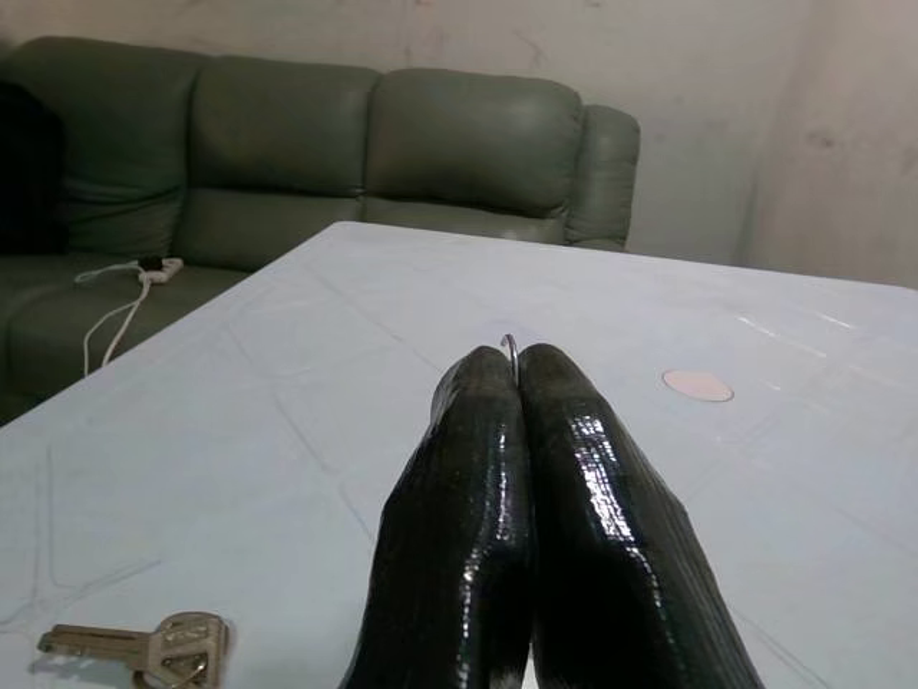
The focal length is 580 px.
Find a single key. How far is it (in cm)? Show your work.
Pixel: (144, 648)
Opposite edges: (39, 650), (228, 650)
Size in pixels = 228 − 39 = 189 px
Actual size ≈ 5.6 cm
Depth = focal length × actual size ÷ size in pixels = 580 × 5.6 ÷ 189 = 17.2 cm
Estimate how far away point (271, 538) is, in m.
0.227
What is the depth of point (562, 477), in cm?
6.3
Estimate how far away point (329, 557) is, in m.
0.221
